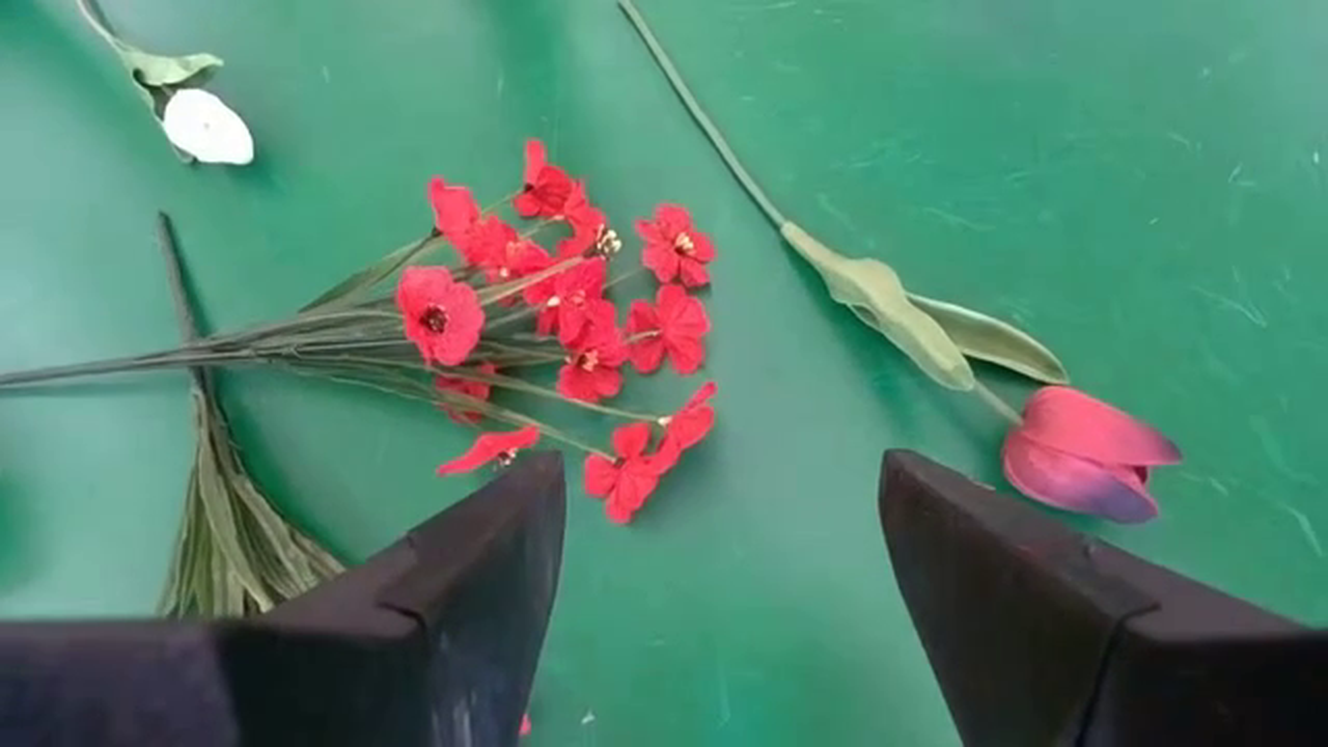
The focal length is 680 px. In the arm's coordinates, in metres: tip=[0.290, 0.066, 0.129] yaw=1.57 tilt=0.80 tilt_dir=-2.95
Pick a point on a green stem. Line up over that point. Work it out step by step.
Green stem: pixel (727, 152)
Where the gripper would land: (763, 580)
Gap right in the image: about -0.006 m
Gap up in the image: about 0.183 m
Image right, in the arm's axes = (cos(yaw), sin(yaw)) = (cos(1.57), sin(1.57)) = (0.001, 1.000)
Image up, in the arm's axes = (-sin(yaw), cos(yaw)) = (-1.000, 0.001)
Move = gap right * image right + gap up * image up = -0.006 * (0.001, 1.000) + 0.183 * (-1.000, 0.001) = (-0.183, -0.006) m
Target = tip + move = (0.290, 0.066) + (-0.183, -0.006) = (0.107, 0.060) m
Distance to move = sqrt((-0.183)^2 + (-0.006)^2) = 0.183 m
Lined up already (within 0.02 m)? 0.183 >= 0.02, so no
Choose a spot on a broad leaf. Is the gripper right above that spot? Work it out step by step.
Broad leaf: pixel (864, 283)
Where the gripper would land: (763, 580)
Gap right in the image: about 0.042 m
Gap up in the image: about 0.097 m
Image right, in the arm's axes = (cos(yaw), sin(yaw)) = (cos(1.57), sin(1.57)) = (0.001, 1.000)
Image up, in the arm's axes = (-sin(yaw), cos(yaw)) = (-1.000, 0.001)
Move = gap right * image right + gap up * image up = 0.042 * (0.001, 1.000) + 0.097 * (-1.000, 0.001) = (-0.097, 0.042) m
Target = tip + move = (0.290, 0.066) + (-0.097, 0.042) = (0.193, 0.108) m
Distance to move = sqrt((-0.097)^2 + 0.042^2) = 0.106 m
Lined up (within 0.02 m)? 0.106 >= 0.02, so no
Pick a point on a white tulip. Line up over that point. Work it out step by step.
White tulip: pixel (204, 127)
Where the gripper would land: (763, 580)
Gap right in the image: about -0.253 m
Gap up in the image: about 0.207 m
Image right, in the arm's axes = (cos(yaw), sin(yaw)) = (cos(1.57), sin(1.57)) = (0.001, 1.000)
Image up, in the arm's axes = (-sin(yaw), cos(yaw)) = (-1.000, 0.001)
Move = gap right * image right + gap up * image up = -0.253 * (0.001, 1.000) + 0.207 * (-1.000, 0.001) = (-0.207, -0.253) m
Target = tip + move = (0.290, 0.066) + (-0.207, -0.253) = (0.083, -0.187) m
Distance to move = sqrt((-0.207)^2 + (-0.253)^2) = 0.327 m
Lined up already (within 0.02 m)? 0.327 >= 0.02, so no
